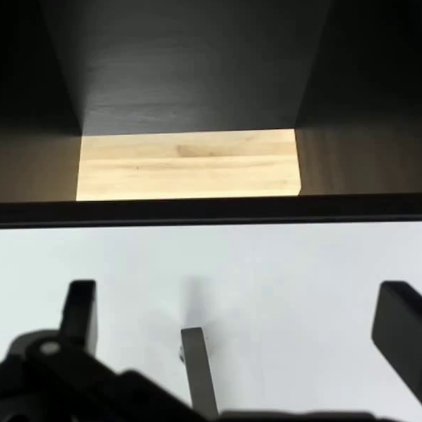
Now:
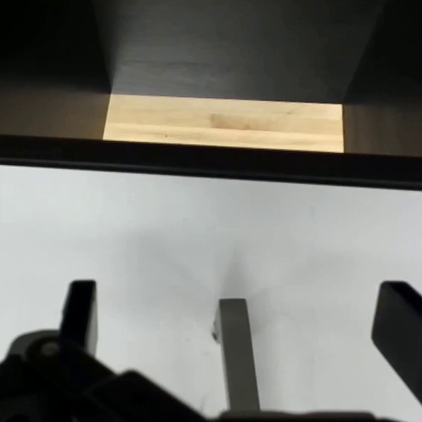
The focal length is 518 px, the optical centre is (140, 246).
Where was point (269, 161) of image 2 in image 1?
[216, 209]
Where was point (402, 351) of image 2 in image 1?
on the gripper
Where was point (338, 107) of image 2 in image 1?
[291, 131]
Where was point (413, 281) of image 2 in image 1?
[339, 299]
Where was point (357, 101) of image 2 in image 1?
[306, 125]
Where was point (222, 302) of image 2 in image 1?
[184, 331]
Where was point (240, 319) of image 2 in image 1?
[199, 344]
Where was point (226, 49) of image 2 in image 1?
[184, 88]
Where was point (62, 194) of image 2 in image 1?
[46, 250]
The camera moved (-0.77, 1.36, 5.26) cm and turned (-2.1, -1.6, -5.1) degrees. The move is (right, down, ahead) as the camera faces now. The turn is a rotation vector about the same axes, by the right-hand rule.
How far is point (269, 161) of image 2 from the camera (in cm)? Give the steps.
Match in image 1: (216, 209)
Lens distortion: small
With the camera's turn undone = (216, 209) rotated by (2.1, 1.6, 5.1) degrees = (235, 197)
Disparity in y = 197 - 161 = 36 px
Pixels from centre = 197 - 246 = -49 px
Depth = (focal length * move down - pixels from centre * move ahead) / disparity = (518 * 1.36 - (-49) * 5.26) / 36 = (704.48 - (-257.74)) / 36 = 962.22 / 36 = 26.7 cm
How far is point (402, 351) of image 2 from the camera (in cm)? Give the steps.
Match in image 1: it moves with the camera, so can't triangulate
Estimated depth: about 14.5 cm
